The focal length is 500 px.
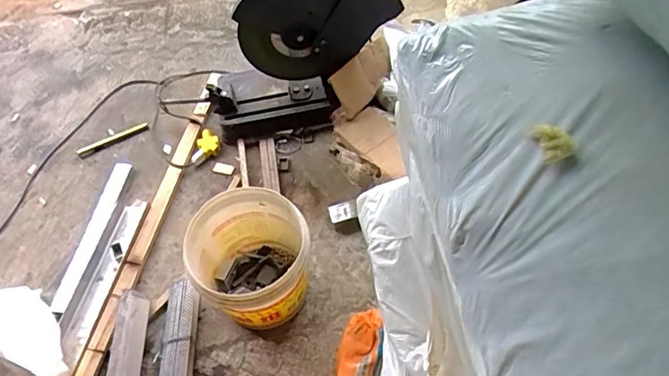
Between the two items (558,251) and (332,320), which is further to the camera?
(332,320)

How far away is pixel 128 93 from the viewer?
1.945 m

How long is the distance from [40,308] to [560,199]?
1.396 m

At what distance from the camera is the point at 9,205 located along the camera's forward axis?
166.2 cm

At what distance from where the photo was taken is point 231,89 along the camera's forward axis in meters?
1.682

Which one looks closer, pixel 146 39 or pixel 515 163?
pixel 515 163

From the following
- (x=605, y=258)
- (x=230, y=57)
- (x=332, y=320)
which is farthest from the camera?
(x=230, y=57)

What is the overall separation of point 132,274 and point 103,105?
805mm

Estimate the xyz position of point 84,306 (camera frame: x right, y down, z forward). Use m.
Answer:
(-0.698, 0.330, 1.382)

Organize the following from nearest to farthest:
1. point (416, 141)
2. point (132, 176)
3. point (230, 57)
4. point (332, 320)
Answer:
point (416, 141) → point (332, 320) → point (132, 176) → point (230, 57)

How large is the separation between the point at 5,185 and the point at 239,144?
0.841 m

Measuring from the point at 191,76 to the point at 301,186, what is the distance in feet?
2.298

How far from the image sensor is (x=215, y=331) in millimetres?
1306

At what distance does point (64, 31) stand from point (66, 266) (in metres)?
1.330

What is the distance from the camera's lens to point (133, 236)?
1506 mm

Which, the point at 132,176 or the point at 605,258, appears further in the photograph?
the point at 132,176

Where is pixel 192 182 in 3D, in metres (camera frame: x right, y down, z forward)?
(-0.472, -0.020, 1.641)

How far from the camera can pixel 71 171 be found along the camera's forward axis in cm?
170.3

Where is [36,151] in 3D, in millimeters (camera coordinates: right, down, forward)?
(-1068, -130, 1777)

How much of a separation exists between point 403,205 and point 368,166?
0.341m

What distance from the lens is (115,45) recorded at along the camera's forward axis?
7.012 feet

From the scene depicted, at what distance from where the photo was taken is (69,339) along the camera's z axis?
1331mm

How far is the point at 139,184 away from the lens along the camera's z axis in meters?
1.642
